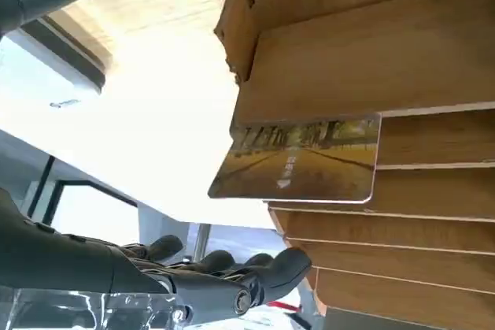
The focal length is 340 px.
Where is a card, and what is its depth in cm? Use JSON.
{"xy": [299, 158], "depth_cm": 11.3}
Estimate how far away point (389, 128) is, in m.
0.131
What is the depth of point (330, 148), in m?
0.110
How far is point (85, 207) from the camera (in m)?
3.319
